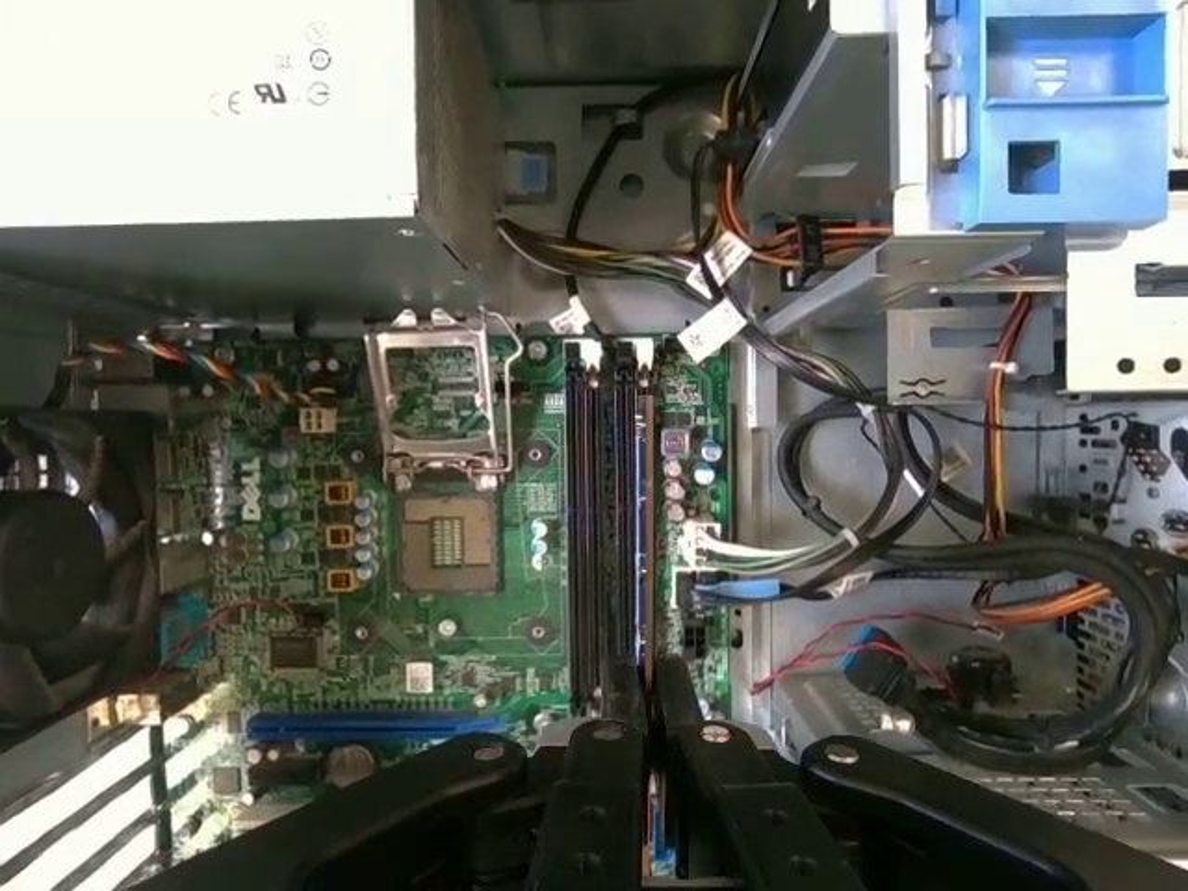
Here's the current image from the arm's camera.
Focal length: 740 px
> Estimate how far from the lens the ram at [645, 502] is. Tell me briefly.
The ram at [645, 502] sits about 30.1 cm away.
> Estimate how far from the lens the CPU socket at [446, 541] is. Tell me briefly.
The CPU socket at [446, 541] sits about 30.9 cm away.
> How wide does the hand have to open to take the CPU socket at [446, 541]? Tell me briefly.
Close to 4.0 cm.
